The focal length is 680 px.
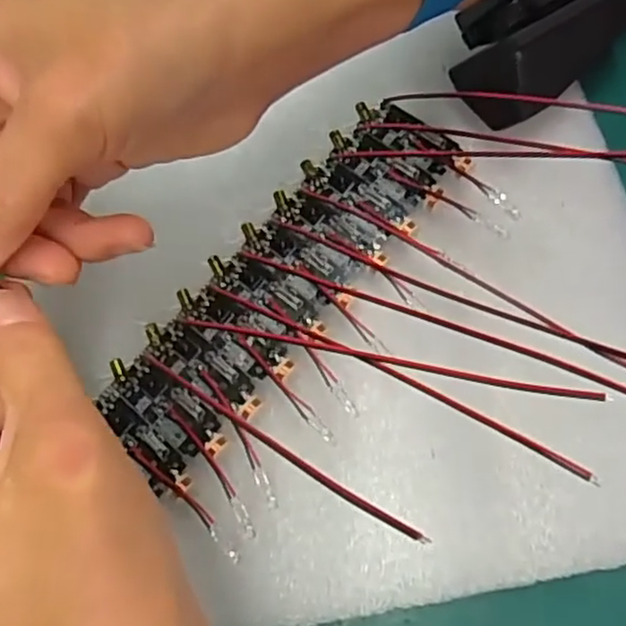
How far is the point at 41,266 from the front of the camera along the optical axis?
17.1 cm

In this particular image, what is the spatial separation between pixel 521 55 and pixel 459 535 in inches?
5.86

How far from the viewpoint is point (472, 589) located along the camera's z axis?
205 millimetres

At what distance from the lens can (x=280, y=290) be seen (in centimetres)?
22.5

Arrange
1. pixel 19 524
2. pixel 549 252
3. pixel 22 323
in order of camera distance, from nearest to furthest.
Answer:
1. pixel 19 524
2. pixel 22 323
3. pixel 549 252

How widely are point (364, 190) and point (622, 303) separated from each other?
92 mm

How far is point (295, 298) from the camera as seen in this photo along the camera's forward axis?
0.224m

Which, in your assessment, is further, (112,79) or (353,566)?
(353,566)

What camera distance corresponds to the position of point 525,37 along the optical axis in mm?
213

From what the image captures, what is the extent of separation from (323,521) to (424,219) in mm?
104

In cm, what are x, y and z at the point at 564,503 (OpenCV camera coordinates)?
(7.4, 5.6, 21.1)

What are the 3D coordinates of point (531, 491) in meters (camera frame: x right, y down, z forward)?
(0.065, 0.053, 0.212)

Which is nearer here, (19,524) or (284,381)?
(19,524)

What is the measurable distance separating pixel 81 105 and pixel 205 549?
131 millimetres

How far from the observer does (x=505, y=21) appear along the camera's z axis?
0.234m

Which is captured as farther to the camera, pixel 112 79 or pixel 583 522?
pixel 583 522

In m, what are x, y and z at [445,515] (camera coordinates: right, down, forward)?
(0.039, 0.060, 0.210)

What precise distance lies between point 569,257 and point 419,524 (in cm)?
10.2

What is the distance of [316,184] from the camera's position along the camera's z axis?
9.35 inches

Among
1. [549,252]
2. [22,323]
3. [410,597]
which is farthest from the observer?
[549,252]

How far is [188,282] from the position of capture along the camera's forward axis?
227mm

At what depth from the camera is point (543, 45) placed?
0.218 m
